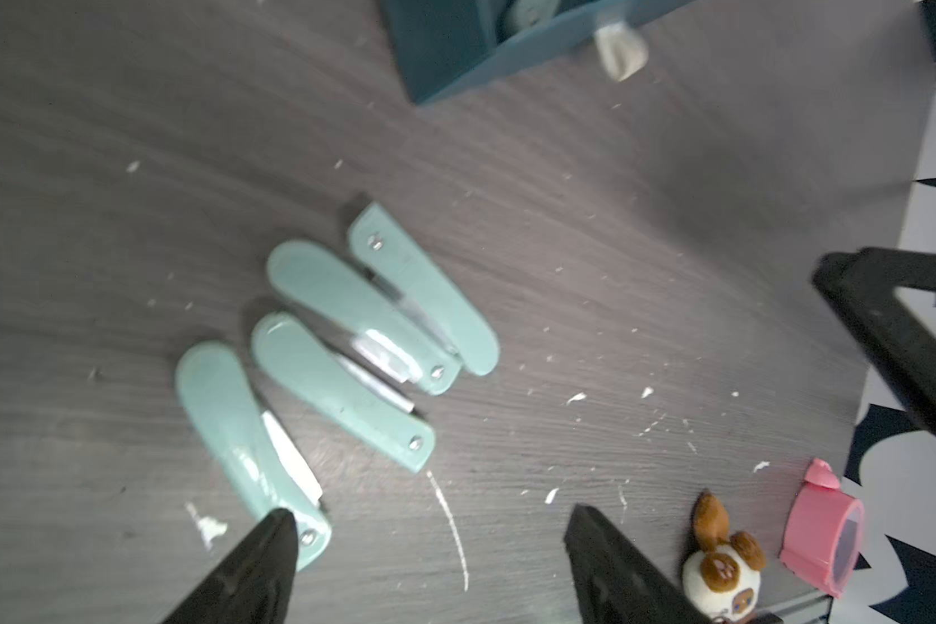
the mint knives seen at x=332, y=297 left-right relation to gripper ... Left.
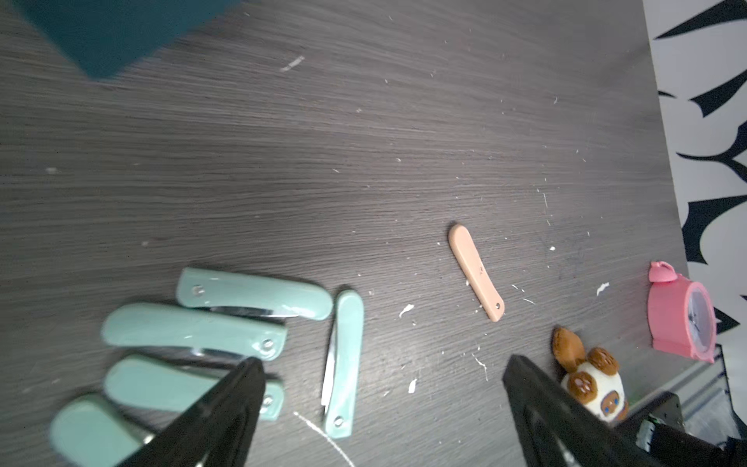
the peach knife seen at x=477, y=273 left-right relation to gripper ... Right.
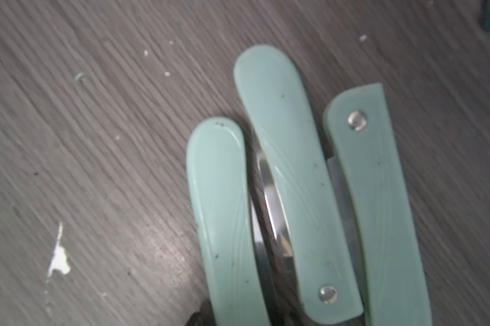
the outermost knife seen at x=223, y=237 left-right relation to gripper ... Left.
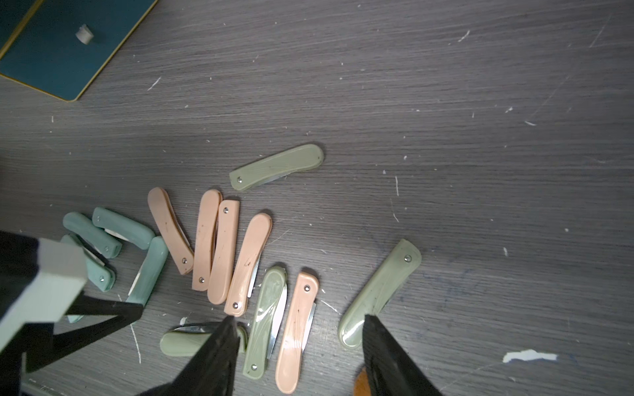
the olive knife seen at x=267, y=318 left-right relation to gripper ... Left.
